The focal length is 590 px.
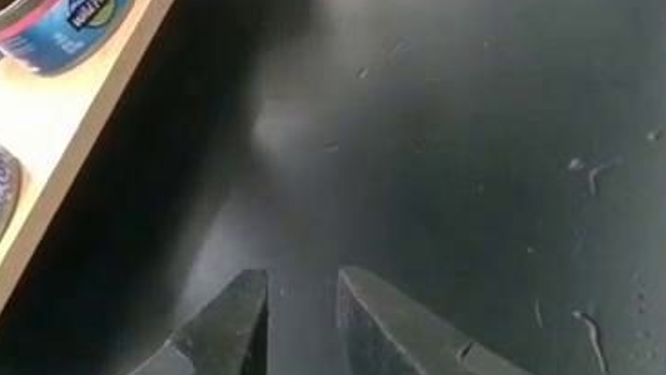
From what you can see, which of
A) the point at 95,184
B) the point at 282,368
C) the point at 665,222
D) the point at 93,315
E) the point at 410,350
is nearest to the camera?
the point at 410,350

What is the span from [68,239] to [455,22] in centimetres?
20.8

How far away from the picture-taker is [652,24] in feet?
0.681

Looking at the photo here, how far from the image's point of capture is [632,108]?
7.70 inches

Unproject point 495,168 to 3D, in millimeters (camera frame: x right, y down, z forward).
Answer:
(53, -6, 204)

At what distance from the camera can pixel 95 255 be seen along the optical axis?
0.879 feet

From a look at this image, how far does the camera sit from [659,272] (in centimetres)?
16.9

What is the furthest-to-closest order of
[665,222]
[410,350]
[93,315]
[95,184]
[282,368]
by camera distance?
1. [95,184]
2. [93,315]
3. [282,368]
4. [665,222]
5. [410,350]

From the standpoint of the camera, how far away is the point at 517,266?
0.606 feet

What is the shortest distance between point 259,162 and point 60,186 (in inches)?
3.48

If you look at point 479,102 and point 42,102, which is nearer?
point 479,102

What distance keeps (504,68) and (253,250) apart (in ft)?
0.378

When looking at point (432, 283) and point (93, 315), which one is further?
point (93, 315)

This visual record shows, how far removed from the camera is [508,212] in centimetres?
19.5

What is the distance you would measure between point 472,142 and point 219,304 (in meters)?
0.147

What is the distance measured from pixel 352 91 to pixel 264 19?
8.3 centimetres

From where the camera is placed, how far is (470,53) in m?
0.234

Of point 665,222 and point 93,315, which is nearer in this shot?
point 665,222

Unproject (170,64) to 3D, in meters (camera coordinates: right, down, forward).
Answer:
(-0.091, -0.069, 0.321)

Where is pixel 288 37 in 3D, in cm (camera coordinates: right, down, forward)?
(-2.2, -7.3, 28.7)

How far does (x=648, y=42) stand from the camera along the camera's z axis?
20.5 centimetres

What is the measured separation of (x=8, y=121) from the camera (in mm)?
284

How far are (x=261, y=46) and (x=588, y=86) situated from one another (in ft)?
0.501
